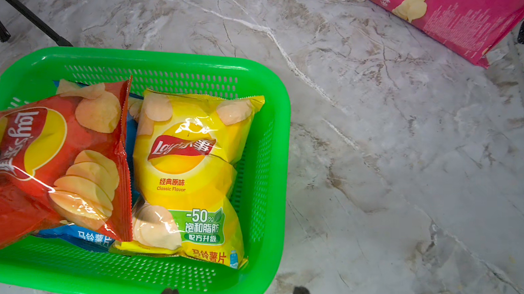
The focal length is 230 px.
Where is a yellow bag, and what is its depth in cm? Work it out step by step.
Location: (192, 128)
Endpoints: (178, 255), (199, 94)
Size in the image = √((199 - 178)² + (255 - 94)²) = 162 px
Actual size ≈ 18.3 cm
Distance = focal length · actual size / size in the image = 230 · 18.3 / 162 = 26.0 cm
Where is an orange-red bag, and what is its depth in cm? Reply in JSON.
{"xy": [56, 178], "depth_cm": 18.3}
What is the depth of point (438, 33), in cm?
37.7
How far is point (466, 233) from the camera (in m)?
0.293
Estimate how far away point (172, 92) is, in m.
0.320
